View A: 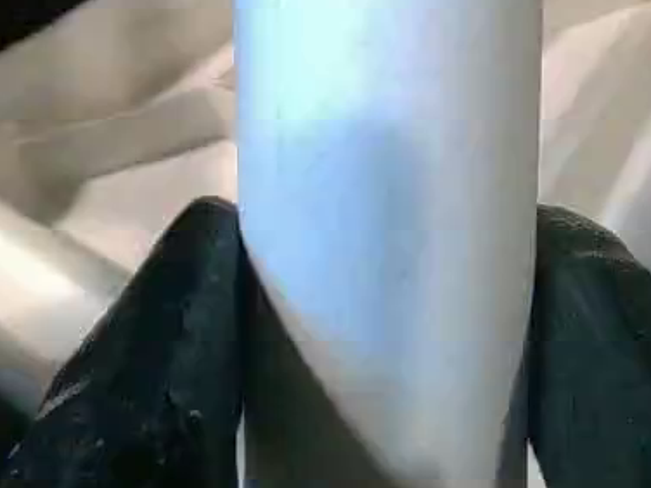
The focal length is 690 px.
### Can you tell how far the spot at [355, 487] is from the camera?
I'd say 3.5 inches.

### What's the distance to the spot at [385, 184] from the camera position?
Roughly 3.1 inches.

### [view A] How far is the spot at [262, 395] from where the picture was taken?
Roughly 3.6 inches.

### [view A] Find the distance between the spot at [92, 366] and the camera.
About 2.7 inches from the camera.

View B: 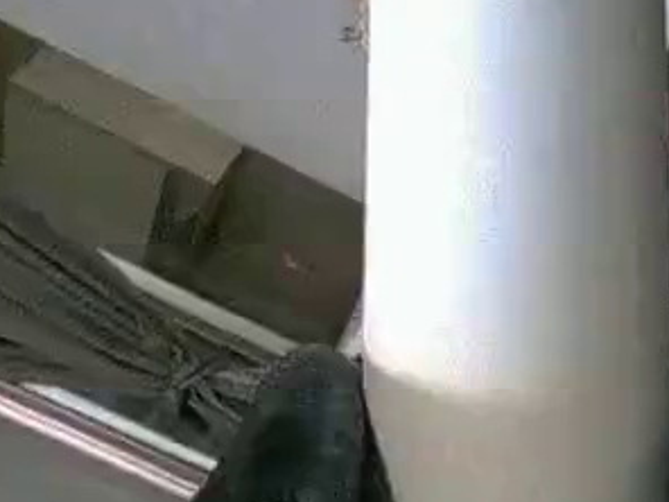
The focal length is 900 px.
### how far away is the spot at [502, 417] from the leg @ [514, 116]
approx 1.3 inches

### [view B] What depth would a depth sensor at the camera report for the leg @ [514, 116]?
It's roughly 3.7 inches from the lens.

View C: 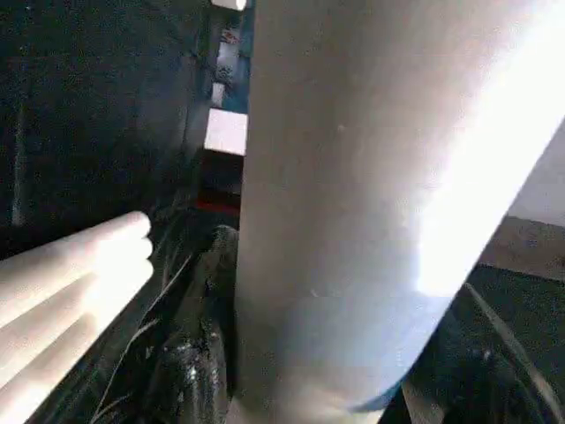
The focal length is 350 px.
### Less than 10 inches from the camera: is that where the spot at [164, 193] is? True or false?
False.

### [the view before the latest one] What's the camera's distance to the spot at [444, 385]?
Estimated at 3.6 inches.

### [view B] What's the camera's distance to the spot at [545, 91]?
Somewhere near 3.7 inches.

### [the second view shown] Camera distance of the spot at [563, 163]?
The spot at [563, 163] sits about 3.7 inches away.

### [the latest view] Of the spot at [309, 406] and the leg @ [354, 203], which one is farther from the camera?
The spot at [309, 406], by depth.

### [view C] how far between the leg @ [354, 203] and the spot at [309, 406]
Roughly 1.9 inches in a straight line.

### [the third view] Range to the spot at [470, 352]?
Estimated at 2.4 inches.

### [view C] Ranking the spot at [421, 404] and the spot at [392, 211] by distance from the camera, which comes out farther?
The spot at [421, 404], it's more distant.

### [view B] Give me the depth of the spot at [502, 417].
Approximately 3.5 inches.

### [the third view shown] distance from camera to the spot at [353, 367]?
Maybe 2.6 inches.

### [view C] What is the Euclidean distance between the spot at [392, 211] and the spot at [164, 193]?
Close to 15.4 inches.

